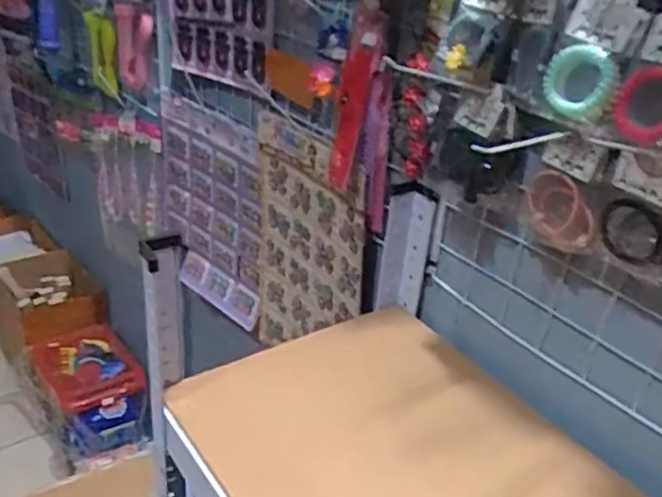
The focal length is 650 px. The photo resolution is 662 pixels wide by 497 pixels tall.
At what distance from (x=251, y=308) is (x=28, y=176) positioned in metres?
0.929

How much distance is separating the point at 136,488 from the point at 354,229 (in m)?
0.552

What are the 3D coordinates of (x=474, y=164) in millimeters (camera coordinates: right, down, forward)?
(127, -74, 571)

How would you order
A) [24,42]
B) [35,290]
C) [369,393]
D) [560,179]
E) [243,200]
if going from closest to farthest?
[560,179] < [369,393] < [243,200] < [24,42] < [35,290]

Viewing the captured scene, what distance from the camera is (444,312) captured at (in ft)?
2.384

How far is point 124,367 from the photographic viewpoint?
1419mm

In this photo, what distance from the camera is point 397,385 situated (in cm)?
63.0

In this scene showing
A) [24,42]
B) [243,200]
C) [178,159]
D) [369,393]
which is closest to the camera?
[369,393]

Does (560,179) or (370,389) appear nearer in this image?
(560,179)

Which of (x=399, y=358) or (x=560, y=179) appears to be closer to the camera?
(x=560, y=179)

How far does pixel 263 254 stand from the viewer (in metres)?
1.005

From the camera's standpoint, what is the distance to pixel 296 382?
0.616 meters

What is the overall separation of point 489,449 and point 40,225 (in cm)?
153.4

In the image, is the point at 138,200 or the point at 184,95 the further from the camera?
the point at 138,200

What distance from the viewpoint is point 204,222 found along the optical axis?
3.633ft

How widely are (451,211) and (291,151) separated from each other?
0.286m

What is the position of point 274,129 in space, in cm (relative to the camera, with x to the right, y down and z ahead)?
(-7.8, -16.5, 90.9)

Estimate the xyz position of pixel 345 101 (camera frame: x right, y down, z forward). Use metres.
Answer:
(0.016, -0.160, 0.709)

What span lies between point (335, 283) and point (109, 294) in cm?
77.0

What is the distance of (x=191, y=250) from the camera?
112.0 cm

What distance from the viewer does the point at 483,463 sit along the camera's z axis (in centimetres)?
55.4

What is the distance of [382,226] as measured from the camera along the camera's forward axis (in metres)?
0.738

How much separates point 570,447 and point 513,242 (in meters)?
0.195
